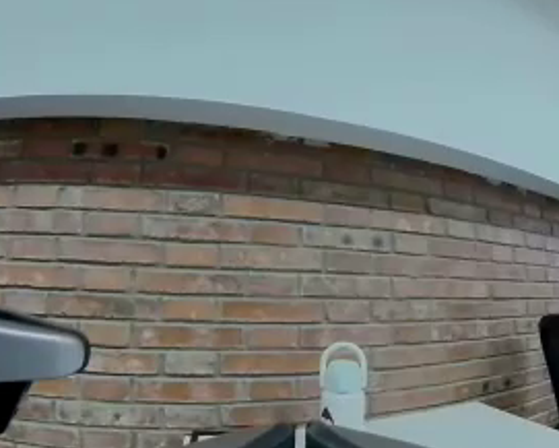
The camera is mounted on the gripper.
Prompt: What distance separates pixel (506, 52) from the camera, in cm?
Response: It's about 86.5 centimeters away.

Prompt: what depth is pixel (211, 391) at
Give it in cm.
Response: About 60.3 centimeters.

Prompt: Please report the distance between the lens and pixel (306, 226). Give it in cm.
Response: Somewhere near 73.0 centimeters.

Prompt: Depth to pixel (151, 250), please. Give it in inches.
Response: 25.6 inches or so.

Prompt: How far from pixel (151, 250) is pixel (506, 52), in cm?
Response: It comes to 124.3 centimeters.

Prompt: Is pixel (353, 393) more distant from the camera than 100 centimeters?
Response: Nope.

